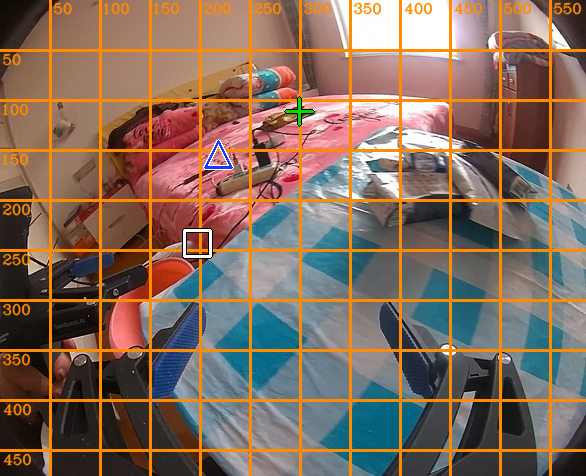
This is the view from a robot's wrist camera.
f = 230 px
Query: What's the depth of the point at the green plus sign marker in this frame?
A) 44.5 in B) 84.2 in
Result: A) 44.5 in
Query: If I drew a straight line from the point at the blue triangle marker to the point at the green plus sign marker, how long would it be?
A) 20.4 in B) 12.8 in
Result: A) 20.4 in
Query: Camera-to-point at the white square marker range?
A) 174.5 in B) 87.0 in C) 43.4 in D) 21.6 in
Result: D) 21.6 in
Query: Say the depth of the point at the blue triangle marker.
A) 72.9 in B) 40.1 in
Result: B) 40.1 in
